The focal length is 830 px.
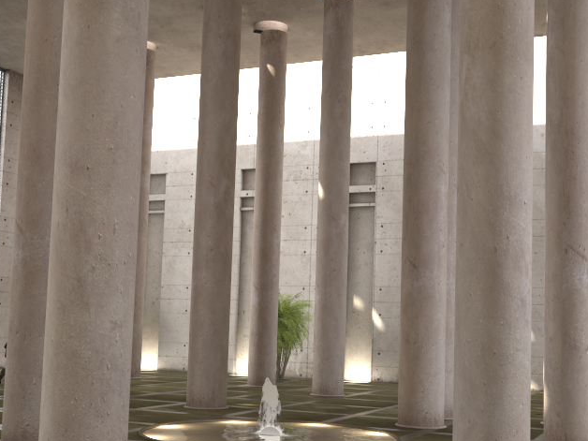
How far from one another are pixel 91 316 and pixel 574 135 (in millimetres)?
7831

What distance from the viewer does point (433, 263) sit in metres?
14.2

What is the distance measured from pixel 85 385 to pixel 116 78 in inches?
111

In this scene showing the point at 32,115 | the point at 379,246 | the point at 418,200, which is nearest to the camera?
the point at 32,115

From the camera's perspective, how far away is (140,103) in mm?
8012

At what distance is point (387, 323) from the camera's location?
27102 millimetres

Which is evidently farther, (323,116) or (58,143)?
(323,116)

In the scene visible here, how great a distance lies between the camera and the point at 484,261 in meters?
8.52

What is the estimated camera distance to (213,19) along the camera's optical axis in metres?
17.2

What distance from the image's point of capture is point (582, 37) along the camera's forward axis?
12310 mm

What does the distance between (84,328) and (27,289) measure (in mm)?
3670

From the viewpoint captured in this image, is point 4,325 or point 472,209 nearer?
point 472,209

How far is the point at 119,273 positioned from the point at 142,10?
2534mm

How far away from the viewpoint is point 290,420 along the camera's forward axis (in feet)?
46.9

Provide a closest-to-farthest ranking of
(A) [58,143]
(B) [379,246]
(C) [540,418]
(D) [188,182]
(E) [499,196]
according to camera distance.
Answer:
(A) [58,143] < (E) [499,196] < (C) [540,418] < (B) [379,246] < (D) [188,182]

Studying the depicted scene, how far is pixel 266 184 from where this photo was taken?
2384 cm

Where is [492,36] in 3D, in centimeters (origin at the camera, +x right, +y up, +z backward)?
(209, 194, -882)

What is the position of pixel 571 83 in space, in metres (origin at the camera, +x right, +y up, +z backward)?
(4.08, 2.00, -12.25)

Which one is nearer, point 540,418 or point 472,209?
point 472,209

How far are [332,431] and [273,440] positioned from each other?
5.37ft

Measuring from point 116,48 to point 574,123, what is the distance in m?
7.21

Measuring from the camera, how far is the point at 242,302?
29.6m

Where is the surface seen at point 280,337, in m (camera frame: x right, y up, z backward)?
(-0.44, -3.78, -26.68)
